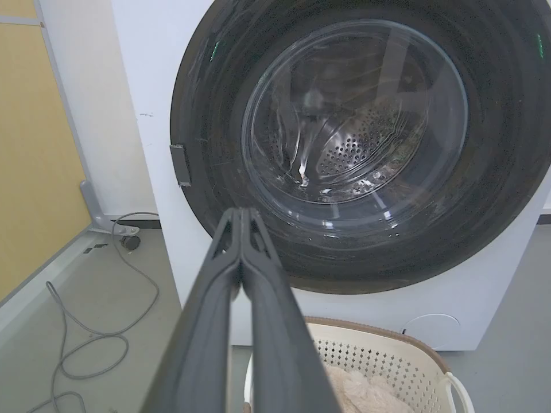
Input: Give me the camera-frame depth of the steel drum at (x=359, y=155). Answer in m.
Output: Its depth is about 0.472 m.
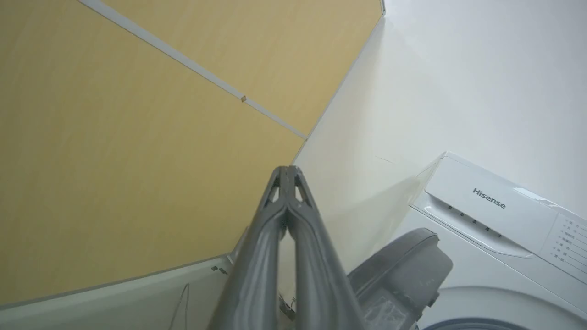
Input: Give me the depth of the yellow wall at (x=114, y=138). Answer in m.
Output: Its depth is about 0.485 m.
